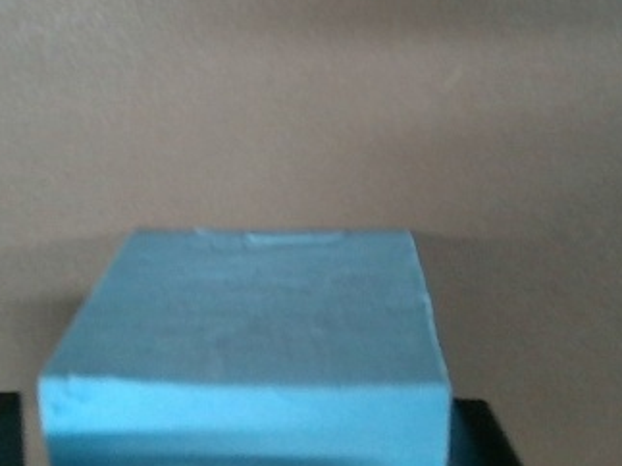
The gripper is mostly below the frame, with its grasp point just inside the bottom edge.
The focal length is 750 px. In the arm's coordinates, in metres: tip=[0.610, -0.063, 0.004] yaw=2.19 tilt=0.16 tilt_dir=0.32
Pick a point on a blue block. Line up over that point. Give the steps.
Blue block: pixel (245, 386)
Going straight down, the gripper lands at: (237, 436)
Gap right in the picture: about 0.009 m
Gap up in the picture: about 0.047 m
Picture right, in the arm's axes = (cos(yaw), sin(yaw)) = (cos(2.19), sin(2.19)) = (-0.580, 0.814)
Picture up, in the arm's axes = (-sin(yaw), cos(yaw)) = (-0.814, -0.580)
Move = gap right * picture right + gap up * picture up = 0.009 * (-0.580, 0.814) + 0.047 * (-0.814, -0.580) = (-0.043, -0.020) m
Goal = tip + move = (0.610, -0.063) + (-0.043, -0.020) = (0.567, -0.083) m
Distance to move = sqrt((-0.043)^2 + (-0.020)^2) = 0.047 m
Lined up before the move (within 0.02 m)? 0.047 >= 0.02, so no
